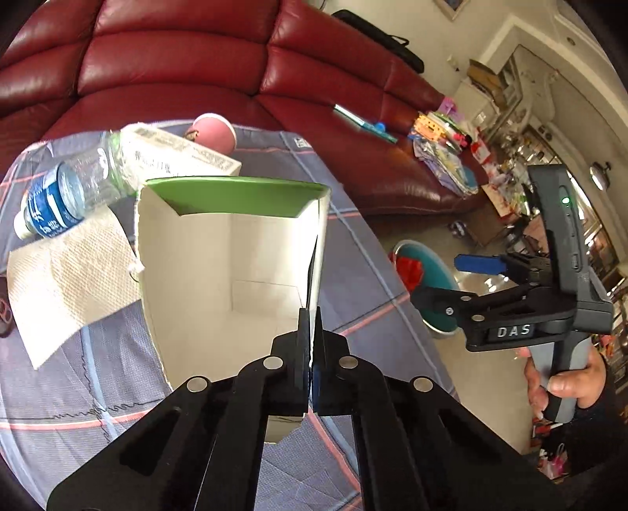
### Tell me which of the surface at (x=256, y=175) and the open green cardboard box at pixel (x=232, y=256) sits nearer to the lens.
the open green cardboard box at pixel (x=232, y=256)

### Compute the depth of the surface at (x=261, y=399) in camera coordinates.
roughly 2.4 inches

### What's the camera's distance to the surface at (x=219, y=110)?
roughly 21.9 inches

